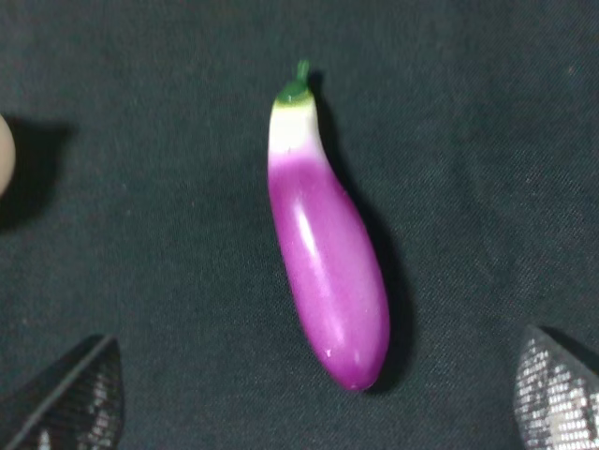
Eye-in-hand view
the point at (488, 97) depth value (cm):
36.5
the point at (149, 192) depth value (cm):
36.4
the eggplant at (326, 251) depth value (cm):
29.7
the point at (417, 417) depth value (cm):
31.8
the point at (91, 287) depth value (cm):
35.1
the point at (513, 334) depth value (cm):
32.6
